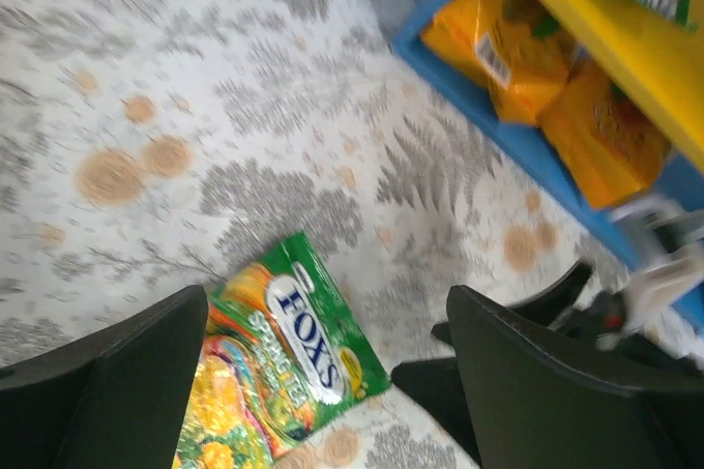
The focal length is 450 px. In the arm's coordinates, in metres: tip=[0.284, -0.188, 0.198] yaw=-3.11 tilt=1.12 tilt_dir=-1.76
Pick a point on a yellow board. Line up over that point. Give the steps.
Yellow board: at (694, 78)
Spot straight below the gripper: (230, 306)
Gap right in the image ≈ 0.331 m
Gap up in the image ≈ 0.179 m
Image right, in the arm's axes = (cos(yaw), sin(yaw)) = (cos(-3.11), sin(-3.11)) = (-1.000, -0.032)
Image up, in the arm's axes = (-sin(yaw), cos(yaw)) = (0.032, -1.000)
Move = gap right × image right + gap up × image up = 0.331 × (-1.000, -0.032) + 0.179 × (0.032, -1.000) = (-0.325, -0.190) m
New position = tip + move = (0.284, -0.188) + (-0.325, -0.190) = (-0.041, -0.378) m
Length of the move = √((-0.325)² + (-0.190)²) = 0.376 m
Lined up before moving (within 0.02 m)? 0.376 ≥ 0.02, so no
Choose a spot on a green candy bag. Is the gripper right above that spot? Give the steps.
Green candy bag: at (289, 369)
Spot straight below the gripper: (230, 306)
Gap right in the image ≈ 0.041 m
Gap up in the image ≈ -0.041 m
Image right, in the arm's axes = (cos(yaw), sin(yaw)) = (cos(-3.11), sin(-3.11)) = (-1.000, -0.032)
Image up, in the arm's axes = (-sin(yaw), cos(yaw)) = (0.032, -1.000)
Move = gap right × image right + gap up × image up = 0.041 × (-1.000, -0.032) + (-0.041) × (0.032, -1.000) = (-0.042, 0.040) m
New position = tip + move = (0.284, -0.188) + (-0.042, 0.040) = (0.242, -0.148) m
Length of the move = √((-0.042)² + 0.040²) = 0.058 m
Lined up (within 0.02 m)? 0.058 ≥ 0.02, so no
